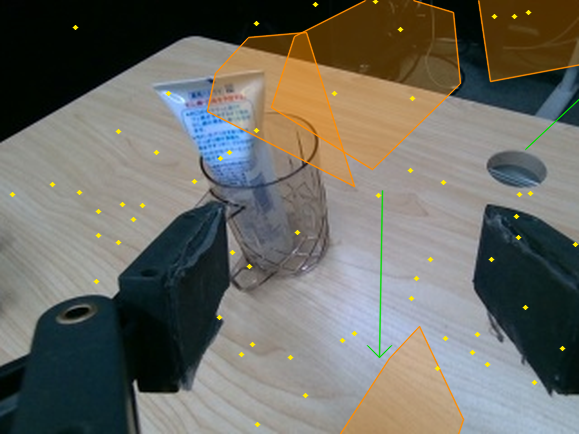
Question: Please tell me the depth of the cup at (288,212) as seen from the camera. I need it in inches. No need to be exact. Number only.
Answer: 10

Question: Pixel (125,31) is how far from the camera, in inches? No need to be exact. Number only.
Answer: 37

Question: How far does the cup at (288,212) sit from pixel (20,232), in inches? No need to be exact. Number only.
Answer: 12

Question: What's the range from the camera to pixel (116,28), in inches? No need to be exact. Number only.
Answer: 36

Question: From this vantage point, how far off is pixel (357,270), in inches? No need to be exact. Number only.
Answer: 12

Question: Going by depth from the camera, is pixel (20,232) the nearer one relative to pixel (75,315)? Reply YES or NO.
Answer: NO

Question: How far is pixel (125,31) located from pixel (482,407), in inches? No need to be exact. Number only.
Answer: 41

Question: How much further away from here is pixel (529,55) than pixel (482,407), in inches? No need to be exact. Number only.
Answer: 53

